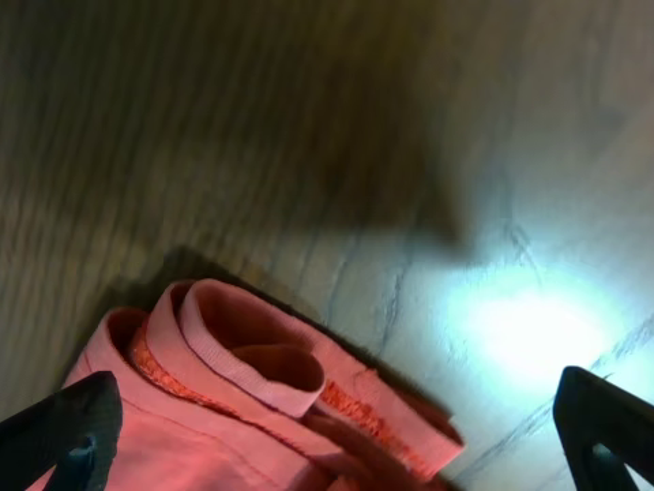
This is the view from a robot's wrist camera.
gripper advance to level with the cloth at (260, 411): 2.5 cm
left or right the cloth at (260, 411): left
